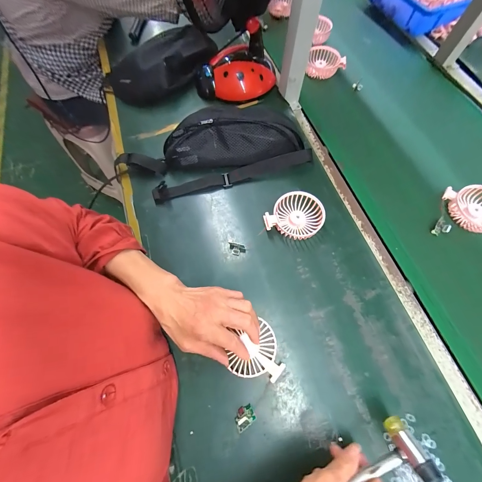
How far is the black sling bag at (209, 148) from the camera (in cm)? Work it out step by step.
Endpoints: (114, 165), (282, 112)
Physical span ~ 35.5 cm
Apparent span = sqrt((282 - 114)**2 + (165 - 112)**2) = 176 px
Focal length ~ 230 px
Depth = focal length * physical span / apparent span = 230 * 35.5 / 176 = 46.4 cm
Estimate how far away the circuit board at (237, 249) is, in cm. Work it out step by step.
Endpoints: (229, 249), (246, 249)
Physical span ~ 3.0 cm
Apparent span = 246 - 229 = 17 px
Depth = focal length * physical span / apparent span = 230 * 3.0 / 17 = 40.6 cm
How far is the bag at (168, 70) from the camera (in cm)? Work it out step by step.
Endpoints: (114, 95), (210, 37)
Physical span ~ 26.6 cm
Apparent span = sqrt((210 - 114)**2 + (95 - 37)**2) = 112 px
Depth = focal length * physical span / apparent span = 230 * 26.6 / 112 = 54.6 cm
